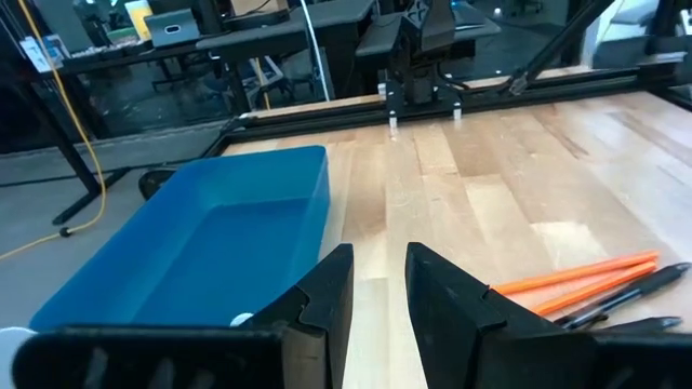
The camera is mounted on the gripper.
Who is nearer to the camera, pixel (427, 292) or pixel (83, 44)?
Pixel (427, 292).

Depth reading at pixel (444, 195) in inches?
15.9 in.

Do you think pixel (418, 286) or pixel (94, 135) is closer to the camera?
Pixel (418, 286).

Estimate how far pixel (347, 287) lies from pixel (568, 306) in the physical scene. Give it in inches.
9.9 in.

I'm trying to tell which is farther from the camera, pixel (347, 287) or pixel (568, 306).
Pixel (568, 306).

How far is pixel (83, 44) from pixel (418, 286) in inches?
102.2 in.

